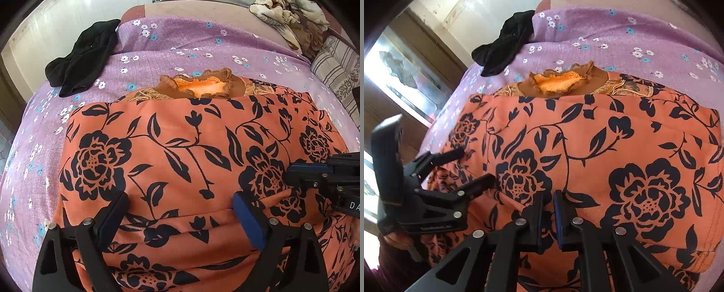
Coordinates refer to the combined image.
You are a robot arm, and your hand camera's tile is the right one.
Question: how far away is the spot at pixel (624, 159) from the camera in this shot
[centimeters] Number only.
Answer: 10.5

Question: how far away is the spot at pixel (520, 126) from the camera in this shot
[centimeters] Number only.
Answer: 17.2

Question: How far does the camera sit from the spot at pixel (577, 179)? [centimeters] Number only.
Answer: 11.7

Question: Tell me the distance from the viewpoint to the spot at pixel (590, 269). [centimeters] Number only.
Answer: 4.3

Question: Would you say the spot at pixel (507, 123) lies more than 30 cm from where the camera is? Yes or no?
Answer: no

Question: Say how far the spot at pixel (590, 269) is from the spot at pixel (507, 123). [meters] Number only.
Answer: 0.187

